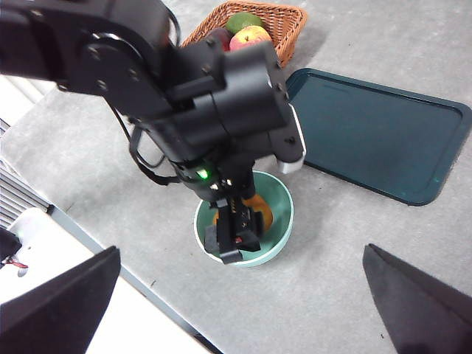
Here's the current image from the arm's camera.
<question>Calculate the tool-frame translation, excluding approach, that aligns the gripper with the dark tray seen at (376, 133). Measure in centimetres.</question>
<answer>18.2 centimetres to the right, 3.8 centimetres down</answer>
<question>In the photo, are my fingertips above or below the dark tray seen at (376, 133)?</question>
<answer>below</answer>
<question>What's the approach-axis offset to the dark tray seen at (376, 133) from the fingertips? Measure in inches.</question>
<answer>13.3 inches</answer>
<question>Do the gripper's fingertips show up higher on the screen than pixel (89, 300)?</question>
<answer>yes</answer>
